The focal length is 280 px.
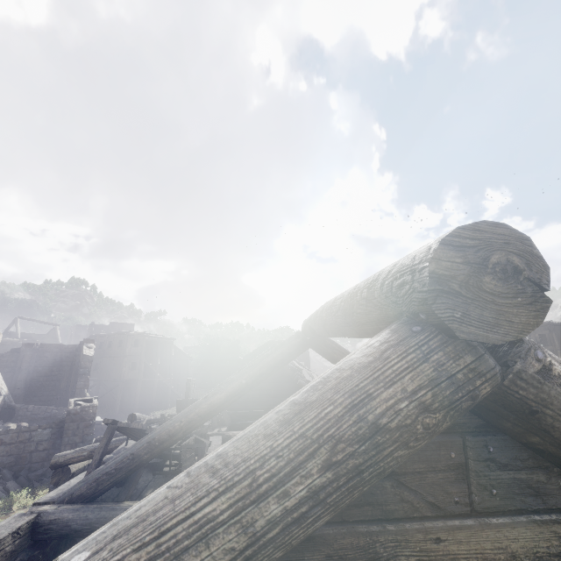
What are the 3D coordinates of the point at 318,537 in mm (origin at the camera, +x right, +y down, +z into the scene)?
(142, 957, 1043)

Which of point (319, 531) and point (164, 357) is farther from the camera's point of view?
point (164, 357)

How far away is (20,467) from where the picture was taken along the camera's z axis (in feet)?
43.3

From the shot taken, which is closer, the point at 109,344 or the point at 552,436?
the point at 552,436

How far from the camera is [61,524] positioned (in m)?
4.40

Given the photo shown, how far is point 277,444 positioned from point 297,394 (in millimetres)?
225

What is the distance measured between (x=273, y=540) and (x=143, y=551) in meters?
0.40

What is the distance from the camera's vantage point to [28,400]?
27.6 m

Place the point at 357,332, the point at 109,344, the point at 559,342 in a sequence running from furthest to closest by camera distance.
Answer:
the point at 109,344 > the point at 559,342 > the point at 357,332

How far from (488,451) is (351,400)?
28.1 inches

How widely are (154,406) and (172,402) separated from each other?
308 cm

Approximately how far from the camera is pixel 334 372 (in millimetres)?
1121

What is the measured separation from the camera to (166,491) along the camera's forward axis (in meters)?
1.01

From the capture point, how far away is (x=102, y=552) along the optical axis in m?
0.90

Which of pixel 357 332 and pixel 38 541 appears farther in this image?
pixel 38 541

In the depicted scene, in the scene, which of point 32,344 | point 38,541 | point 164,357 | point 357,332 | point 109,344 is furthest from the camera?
point 164,357

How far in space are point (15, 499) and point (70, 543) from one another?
9.80 meters

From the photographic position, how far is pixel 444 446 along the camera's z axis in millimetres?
1152

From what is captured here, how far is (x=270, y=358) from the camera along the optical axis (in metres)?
5.59

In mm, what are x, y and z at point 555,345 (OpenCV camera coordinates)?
(22058, 5242, 22516)

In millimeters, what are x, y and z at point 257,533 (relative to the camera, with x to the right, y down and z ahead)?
(-72, 779, 864)

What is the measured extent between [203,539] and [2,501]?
1596 cm

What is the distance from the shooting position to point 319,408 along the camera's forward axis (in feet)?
3.22
